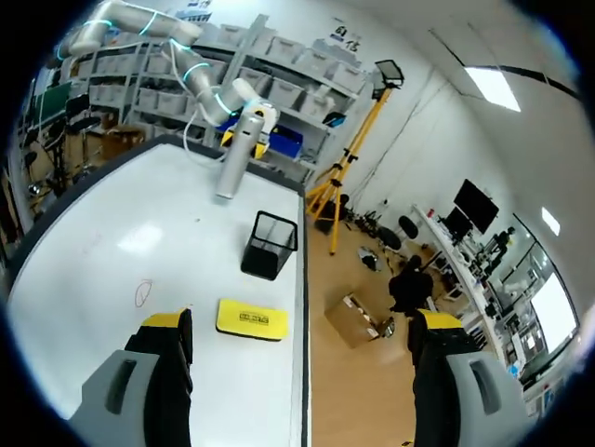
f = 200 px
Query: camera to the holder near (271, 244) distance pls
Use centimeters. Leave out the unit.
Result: 30.6
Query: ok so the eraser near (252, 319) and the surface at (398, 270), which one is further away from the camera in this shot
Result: surface at (398, 270)
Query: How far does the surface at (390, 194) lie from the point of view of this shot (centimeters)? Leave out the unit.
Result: 267.2
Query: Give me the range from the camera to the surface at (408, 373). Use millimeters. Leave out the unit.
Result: 1112
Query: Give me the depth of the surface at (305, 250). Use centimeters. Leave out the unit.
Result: 49.1
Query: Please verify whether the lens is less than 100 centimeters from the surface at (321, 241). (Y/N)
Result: N
